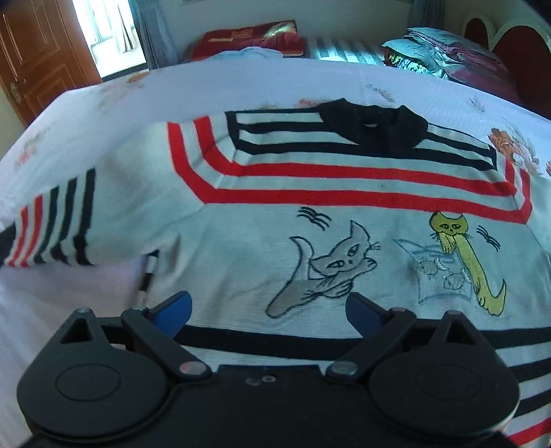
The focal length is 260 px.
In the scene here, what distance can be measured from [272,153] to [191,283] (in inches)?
6.43

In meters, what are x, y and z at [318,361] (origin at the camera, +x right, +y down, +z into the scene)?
(0.034, 0.089, 0.160)

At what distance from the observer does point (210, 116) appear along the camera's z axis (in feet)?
0.99

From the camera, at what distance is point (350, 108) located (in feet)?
1.00

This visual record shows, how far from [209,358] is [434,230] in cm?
22.3

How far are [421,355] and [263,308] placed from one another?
13.7cm

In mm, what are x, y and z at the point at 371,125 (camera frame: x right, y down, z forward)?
(130, -138, 290)

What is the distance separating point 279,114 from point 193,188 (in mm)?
155

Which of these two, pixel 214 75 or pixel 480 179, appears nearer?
pixel 480 179

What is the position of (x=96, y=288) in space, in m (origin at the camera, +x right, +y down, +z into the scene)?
(-0.166, 0.052, 0.200)

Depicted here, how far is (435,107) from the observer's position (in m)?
0.32

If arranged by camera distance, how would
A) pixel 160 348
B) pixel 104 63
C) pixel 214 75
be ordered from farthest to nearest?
pixel 104 63 > pixel 214 75 > pixel 160 348

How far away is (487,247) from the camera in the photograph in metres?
0.19

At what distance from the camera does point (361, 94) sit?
13.34 inches

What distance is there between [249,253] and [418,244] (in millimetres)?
149

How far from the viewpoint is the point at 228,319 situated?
18.2 centimetres

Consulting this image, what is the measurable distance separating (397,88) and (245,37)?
125.6 cm

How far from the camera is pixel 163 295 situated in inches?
7.51

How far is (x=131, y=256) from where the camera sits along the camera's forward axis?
21.5cm

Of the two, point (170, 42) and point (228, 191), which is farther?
point (170, 42)

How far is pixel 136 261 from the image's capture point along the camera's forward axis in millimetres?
214

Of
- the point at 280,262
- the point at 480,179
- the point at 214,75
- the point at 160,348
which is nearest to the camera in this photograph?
the point at 160,348

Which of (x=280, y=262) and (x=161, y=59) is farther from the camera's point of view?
(x=161, y=59)
